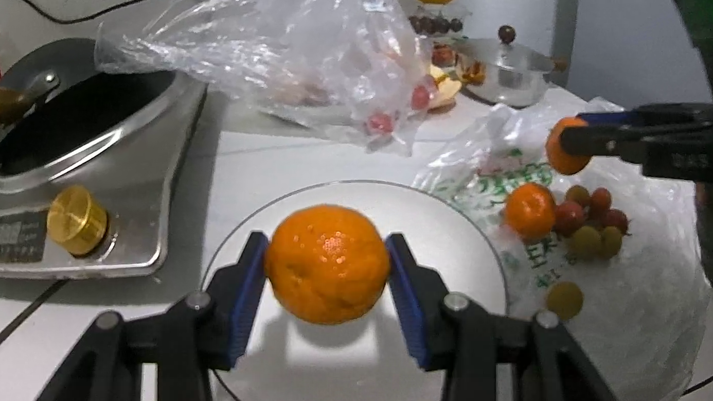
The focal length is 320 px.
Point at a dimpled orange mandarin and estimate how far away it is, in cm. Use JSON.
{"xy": [327, 258], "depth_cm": 9.5}
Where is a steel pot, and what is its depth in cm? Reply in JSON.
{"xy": [501, 70], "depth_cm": 36.4}
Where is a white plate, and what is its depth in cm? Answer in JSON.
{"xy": [347, 382], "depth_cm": 13.8}
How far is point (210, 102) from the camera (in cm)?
47.9
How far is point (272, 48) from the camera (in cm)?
35.1
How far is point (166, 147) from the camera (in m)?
0.212
